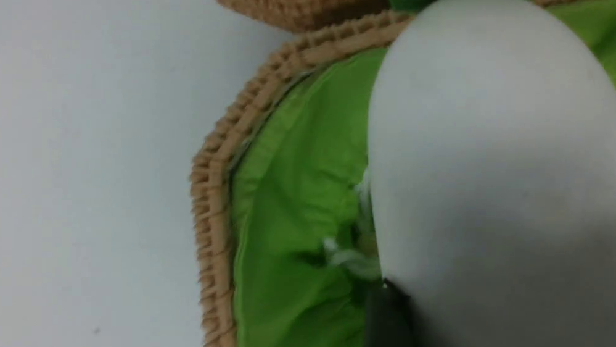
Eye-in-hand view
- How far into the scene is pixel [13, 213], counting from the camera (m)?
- 0.369 metres, roughly.
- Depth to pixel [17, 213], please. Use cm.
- It's 36.9 centimetres away.
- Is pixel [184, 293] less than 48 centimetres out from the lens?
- Yes.
